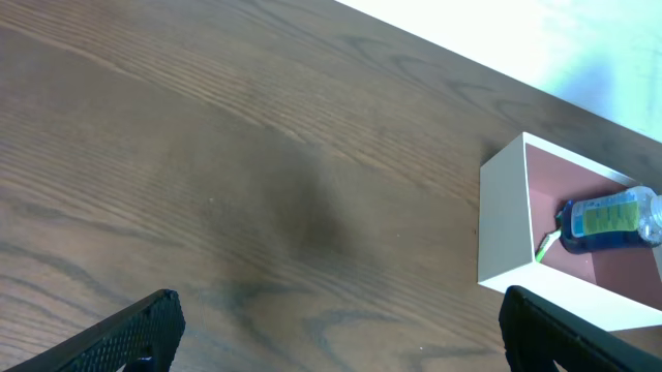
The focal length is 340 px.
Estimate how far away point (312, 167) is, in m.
0.43
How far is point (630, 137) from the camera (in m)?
0.68
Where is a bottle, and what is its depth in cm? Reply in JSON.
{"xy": [614, 221], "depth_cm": 42.2}
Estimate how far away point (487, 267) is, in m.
0.42
